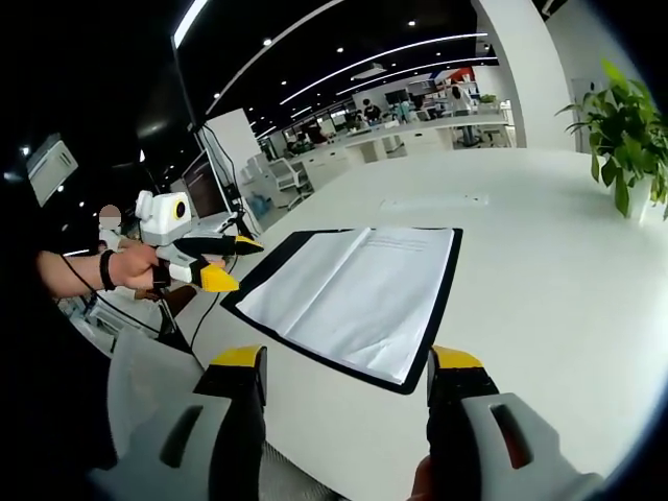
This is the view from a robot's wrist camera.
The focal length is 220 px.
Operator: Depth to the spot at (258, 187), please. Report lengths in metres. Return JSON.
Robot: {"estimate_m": 3.883}
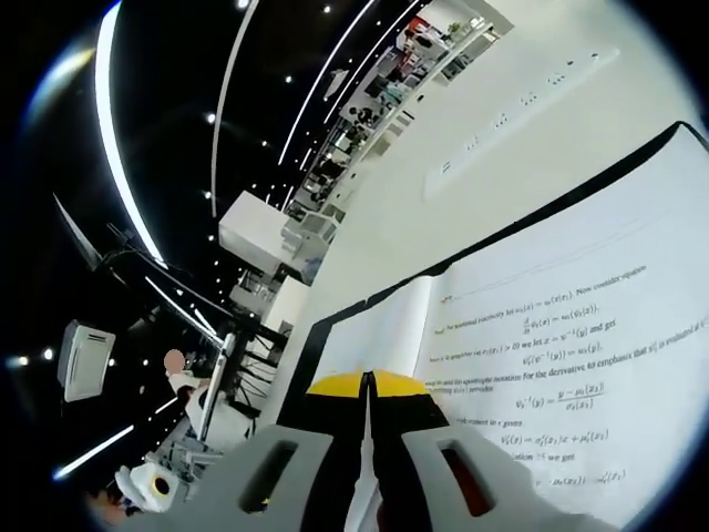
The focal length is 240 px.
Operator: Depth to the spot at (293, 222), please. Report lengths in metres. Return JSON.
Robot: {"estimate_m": 3.693}
